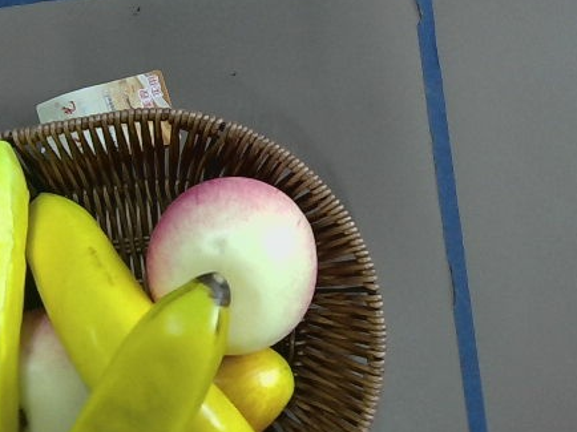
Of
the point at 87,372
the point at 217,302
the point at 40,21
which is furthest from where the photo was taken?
the point at 40,21

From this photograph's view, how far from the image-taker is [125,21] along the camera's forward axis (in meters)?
0.335

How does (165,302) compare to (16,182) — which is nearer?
(165,302)

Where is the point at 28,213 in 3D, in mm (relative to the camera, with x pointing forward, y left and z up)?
(286, 124, 1)

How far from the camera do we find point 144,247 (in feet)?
1.080

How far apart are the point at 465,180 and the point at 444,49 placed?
2.89 inches

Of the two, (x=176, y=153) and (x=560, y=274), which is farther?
(x=560, y=274)

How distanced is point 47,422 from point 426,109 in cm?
24.6

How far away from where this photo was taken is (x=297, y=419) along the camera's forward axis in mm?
336

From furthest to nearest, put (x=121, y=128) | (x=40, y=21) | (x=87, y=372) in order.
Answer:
(x=40, y=21) → (x=121, y=128) → (x=87, y=372)

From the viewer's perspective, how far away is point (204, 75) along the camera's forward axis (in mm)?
339

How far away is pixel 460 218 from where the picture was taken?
350 mm

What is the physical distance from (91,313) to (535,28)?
0.910 ft

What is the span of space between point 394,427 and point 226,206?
0.170 m

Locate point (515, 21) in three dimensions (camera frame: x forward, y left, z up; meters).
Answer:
(0.344, -0.125, 0.108)

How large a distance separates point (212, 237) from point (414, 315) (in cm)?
14.2

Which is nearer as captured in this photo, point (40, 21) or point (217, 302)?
point (217, 302)

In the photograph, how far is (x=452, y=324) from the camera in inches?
13.92

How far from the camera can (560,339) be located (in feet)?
1.169

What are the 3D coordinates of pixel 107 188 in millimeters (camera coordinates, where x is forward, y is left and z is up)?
(319, 96, 15)

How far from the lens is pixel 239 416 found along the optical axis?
0.264 m

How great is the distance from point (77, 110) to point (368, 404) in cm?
21.6

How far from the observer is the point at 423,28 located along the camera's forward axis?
0.342 meters
